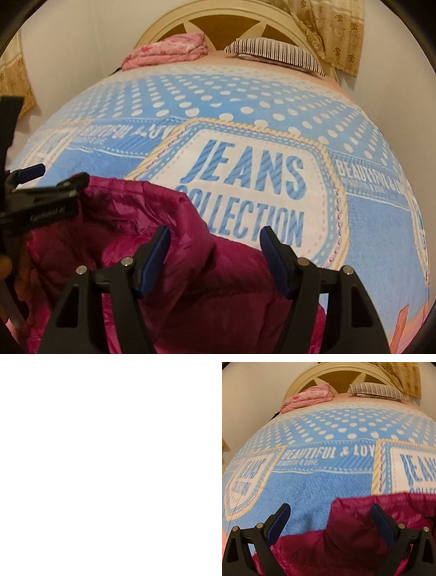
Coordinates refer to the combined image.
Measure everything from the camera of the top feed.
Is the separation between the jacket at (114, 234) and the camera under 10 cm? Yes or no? no
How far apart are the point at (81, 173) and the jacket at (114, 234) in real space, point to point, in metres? ~0.073 m
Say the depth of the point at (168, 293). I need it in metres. It's roughly 0.089 m from the lens.
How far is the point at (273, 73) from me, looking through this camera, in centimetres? I'd estimate 61.3 cm.
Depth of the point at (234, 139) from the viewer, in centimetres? Maybe 27.9 cm.
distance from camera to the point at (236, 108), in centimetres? It's roughly 35.1 cm from the lens.
